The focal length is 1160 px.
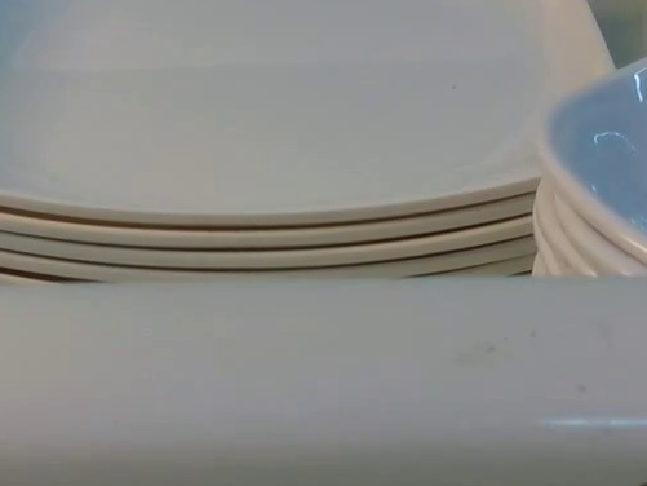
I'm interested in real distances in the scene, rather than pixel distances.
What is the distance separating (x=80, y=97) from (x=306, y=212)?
130mm

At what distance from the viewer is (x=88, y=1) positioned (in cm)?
46.6

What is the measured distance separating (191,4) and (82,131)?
0.104 meters

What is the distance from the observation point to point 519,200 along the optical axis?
0.320 meters

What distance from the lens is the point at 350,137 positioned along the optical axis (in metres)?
0.384

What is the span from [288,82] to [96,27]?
8.8 cm

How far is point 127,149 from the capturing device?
0.377 m

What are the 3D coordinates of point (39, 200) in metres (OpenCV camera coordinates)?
(-0.078, -0.012, 0.317)

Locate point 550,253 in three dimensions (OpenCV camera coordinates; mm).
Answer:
(48, 2, 249)

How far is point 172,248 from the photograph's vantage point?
0.321 m

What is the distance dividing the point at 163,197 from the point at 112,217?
0.113 feet

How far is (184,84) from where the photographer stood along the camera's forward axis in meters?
0.415

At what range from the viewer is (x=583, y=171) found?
0.259 m

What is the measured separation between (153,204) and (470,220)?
8.7 cm

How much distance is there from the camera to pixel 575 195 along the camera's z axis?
23.3cm

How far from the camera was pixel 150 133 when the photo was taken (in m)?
0.386

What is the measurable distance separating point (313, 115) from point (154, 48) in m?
0.080

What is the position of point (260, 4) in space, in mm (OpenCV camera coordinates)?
(-25, -96, 468)
